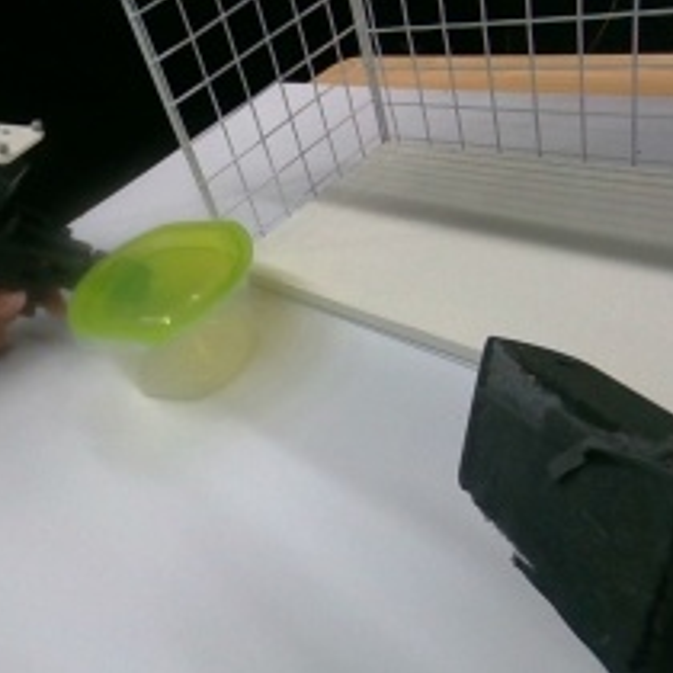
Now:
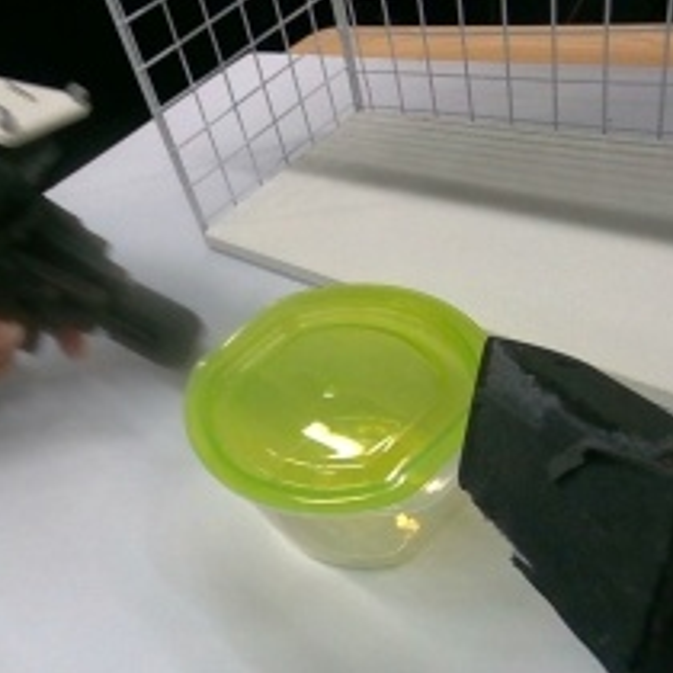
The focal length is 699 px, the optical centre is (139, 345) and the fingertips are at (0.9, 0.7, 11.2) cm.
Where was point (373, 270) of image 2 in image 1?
[398, 301]
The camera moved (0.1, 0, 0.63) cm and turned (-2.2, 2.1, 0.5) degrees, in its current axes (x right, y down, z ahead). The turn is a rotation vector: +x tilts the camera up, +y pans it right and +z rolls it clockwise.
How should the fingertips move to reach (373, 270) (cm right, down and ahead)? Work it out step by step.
Match in image 1: (398, 301)
Lens distortion: small
Corrected for the turn = (398, 301) rotated by (2.2, -2.1, -0.5) degrees = (370, 273)
Shift in x = 370 - 373 = -3 px, too small to triangulate
Depth ≈ 35.1 cm
Right of the camera = (x - centre x) × depth / focal length = (373 - 139) × 35.1 / 699 = 11.8 cm
Down from the camera = (y - centre y) × depth / focal length = (270 - 345) × 35.1 / 699 = -3.8 cm
From the fingertips = (right, down, depth) - fingertips = (11.8, -3.8, 35.1) - (0.9, 0.7, 11.2) = (10.9, -4.5, 23.9) cm
Between the fingers? no
